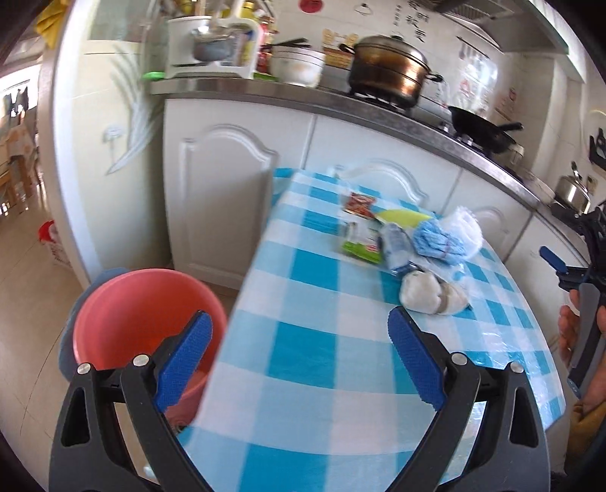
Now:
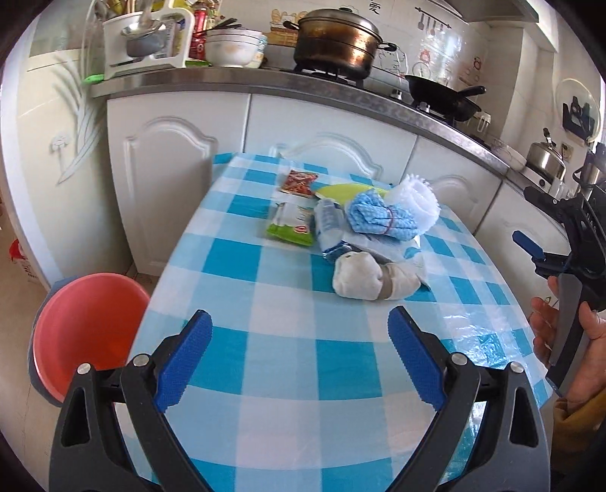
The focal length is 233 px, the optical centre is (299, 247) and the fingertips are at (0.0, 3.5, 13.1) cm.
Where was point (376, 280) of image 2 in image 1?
[436, 296]
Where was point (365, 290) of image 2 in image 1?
[428, 304]
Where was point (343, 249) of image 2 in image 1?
[410, 268]
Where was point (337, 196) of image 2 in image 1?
[398, 221]
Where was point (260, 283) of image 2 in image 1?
[342, 293]
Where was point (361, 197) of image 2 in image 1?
[424, 224]
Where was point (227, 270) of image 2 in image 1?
[311, 279]
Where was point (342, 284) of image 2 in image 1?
[411, 298]
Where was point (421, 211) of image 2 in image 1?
[469, 240]
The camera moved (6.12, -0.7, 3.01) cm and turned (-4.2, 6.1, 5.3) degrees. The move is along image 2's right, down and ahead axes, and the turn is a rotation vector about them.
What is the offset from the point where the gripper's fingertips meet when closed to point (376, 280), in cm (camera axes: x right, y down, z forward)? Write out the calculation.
In image 1: (436, 296)
Lens distortion: too large to triangulate
Estimated depth ≈ 22.0 cm
Right of the camera ≈ 7.6 cm
Down from the camera ≈ 3.3 cm
From the fingertips = (right, down, depth) − fingertips = (7.6, 3.3, 22.0) − (0.0, 3.5, 13.1) = (7.6, -0.2, 8.9) cm
Between the fingers? no
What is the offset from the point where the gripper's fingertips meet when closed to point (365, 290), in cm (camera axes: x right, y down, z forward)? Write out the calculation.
In image 1: (428, 304)
Lens distortion: too large to triangulate
Estimated depth ≈ 22.0 cm
Right of the camera ≈ 6.5 cm
Down from the camera ≈ 4.2 cm
From the fingertips = (right, down, depth) − fingertips = (6.5, 4.2, 22.0) − (0.0, 3.5, 13.1) = (6.5, 0.7, 8.9) cm
Between the fingers? no
